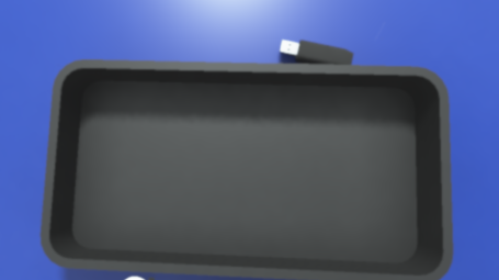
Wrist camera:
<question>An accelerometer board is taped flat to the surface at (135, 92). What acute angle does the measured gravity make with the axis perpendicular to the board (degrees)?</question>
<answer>0 deg.</answer>
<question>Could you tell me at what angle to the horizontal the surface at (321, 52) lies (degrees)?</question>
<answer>1 deg.</answer>
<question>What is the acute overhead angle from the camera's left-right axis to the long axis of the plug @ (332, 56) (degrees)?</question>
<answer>13 deg.</answer>
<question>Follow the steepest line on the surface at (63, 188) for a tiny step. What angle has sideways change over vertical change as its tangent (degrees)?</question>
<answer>0 deg.</answer>
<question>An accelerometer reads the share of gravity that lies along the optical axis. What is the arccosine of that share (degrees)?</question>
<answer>6 deg.</answer>
